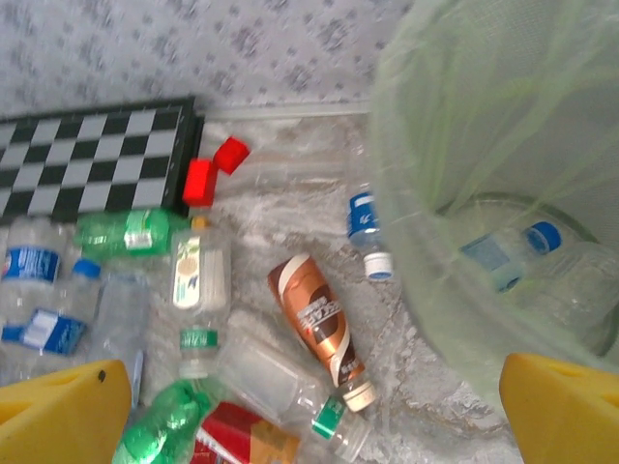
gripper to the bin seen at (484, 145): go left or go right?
Looks like right.

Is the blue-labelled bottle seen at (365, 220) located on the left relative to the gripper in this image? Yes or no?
No

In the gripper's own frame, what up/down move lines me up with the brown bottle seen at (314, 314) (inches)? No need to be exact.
The gripper should go 6 inches down.

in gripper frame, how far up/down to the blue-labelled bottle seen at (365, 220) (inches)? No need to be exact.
Move 4 inches down.

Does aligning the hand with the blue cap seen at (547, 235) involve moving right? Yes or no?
Yes

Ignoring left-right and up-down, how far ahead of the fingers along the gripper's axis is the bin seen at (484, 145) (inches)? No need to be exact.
Approximately 11 inches.

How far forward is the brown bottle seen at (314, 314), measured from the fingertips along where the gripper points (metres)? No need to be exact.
Close to 0.24 metres.

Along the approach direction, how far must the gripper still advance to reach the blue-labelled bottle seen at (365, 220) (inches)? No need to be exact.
I'd say 12 inches.

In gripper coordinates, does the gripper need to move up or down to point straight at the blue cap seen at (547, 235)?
It's down in the gripper's frame.

